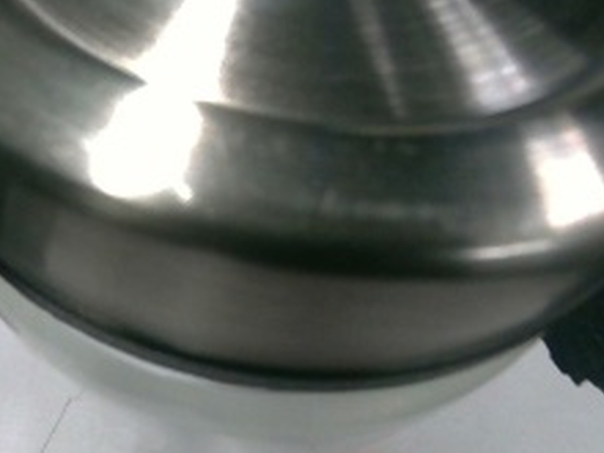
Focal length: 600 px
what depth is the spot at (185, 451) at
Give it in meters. 0.190m
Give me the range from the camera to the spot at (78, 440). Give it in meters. 0.185m
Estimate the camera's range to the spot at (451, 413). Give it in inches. 8.4in
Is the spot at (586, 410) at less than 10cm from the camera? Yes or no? no
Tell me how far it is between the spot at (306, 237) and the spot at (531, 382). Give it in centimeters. 19.9cm
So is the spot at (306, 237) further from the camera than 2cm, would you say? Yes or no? yes
